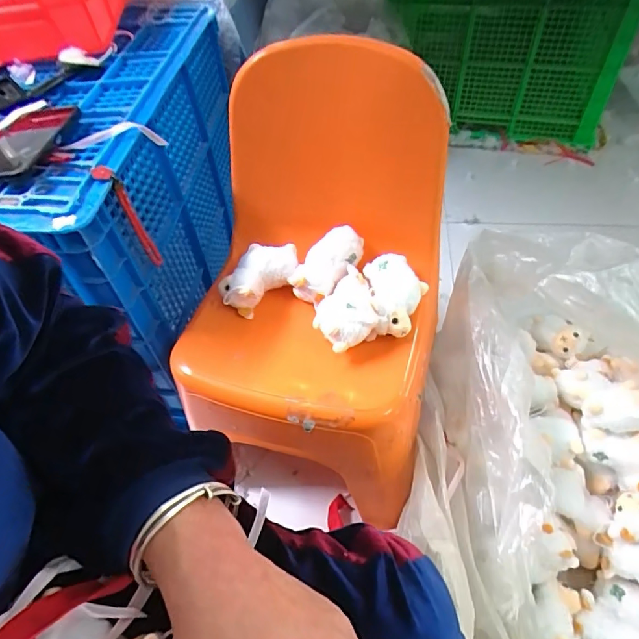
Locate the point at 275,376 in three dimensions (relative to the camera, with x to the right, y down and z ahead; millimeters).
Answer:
(-57, 73, 581)

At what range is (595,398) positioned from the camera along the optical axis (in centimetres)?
66.3

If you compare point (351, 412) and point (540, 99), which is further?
point (540, 99)

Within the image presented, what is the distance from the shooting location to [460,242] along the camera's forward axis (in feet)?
4.221

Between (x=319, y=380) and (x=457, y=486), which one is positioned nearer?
(x=319, y=380)

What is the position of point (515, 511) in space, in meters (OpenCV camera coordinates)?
(0.238, 0.233, 0.551)

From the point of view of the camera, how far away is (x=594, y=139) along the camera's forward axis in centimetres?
141.4

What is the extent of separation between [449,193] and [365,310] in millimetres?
1093

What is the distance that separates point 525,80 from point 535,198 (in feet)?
1.135

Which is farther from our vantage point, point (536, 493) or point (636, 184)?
point (636, 184)

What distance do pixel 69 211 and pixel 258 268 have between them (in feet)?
0.801

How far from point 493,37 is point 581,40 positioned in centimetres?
22.8

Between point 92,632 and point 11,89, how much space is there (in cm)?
69.6

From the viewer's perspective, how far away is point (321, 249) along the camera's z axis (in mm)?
646

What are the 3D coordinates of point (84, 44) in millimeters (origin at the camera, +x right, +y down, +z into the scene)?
(-343, -402, 663)

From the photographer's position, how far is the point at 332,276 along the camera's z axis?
0.647m

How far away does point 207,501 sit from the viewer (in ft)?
0.854

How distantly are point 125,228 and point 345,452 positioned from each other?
1.303ft

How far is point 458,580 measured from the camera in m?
0.478

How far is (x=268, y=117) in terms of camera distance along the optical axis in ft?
2.213

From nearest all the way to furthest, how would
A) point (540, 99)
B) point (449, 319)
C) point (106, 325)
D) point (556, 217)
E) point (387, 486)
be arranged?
point (106, 325) → point (387, 486) → point (449, 319) → point (540, 99) → point (556, 217)

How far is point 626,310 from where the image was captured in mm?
602

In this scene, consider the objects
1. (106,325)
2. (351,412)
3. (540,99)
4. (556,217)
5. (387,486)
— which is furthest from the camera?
(556,217)
